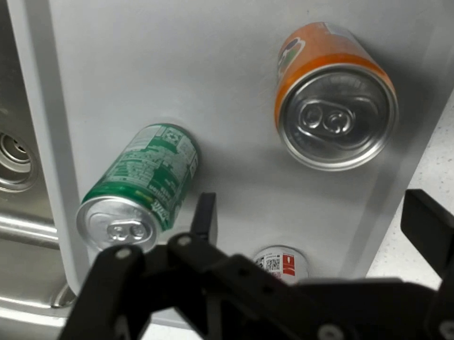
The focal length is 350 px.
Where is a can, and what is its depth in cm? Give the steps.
Pixel: (337, 111)
Endpoints: (281, 139), (373, 60)
Apparent size = sqrt((373 - 281)^2 + (139 - 60)^2) = 121 px
True size: about 5.3 cm
Distance from the camera = focal length * true size / apparent size = 350 * 5.3 / 121 = 15.3 cm
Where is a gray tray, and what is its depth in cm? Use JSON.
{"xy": [167, 60], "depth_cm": 25.8}
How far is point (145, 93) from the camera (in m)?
0.273
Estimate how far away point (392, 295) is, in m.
0.088
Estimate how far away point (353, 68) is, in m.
0.147
